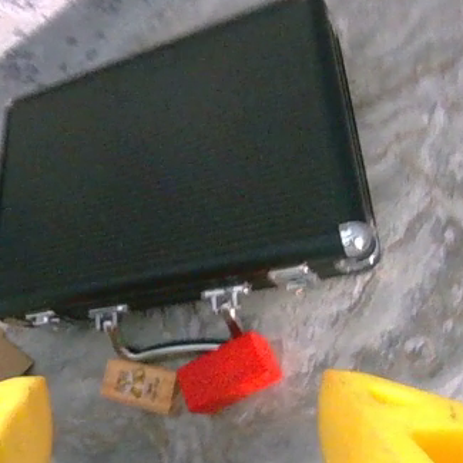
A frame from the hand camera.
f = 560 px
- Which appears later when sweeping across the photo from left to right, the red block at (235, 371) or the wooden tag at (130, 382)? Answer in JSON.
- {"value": "the red block"}
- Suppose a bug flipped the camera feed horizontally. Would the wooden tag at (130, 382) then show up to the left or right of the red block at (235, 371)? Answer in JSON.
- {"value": "right"}
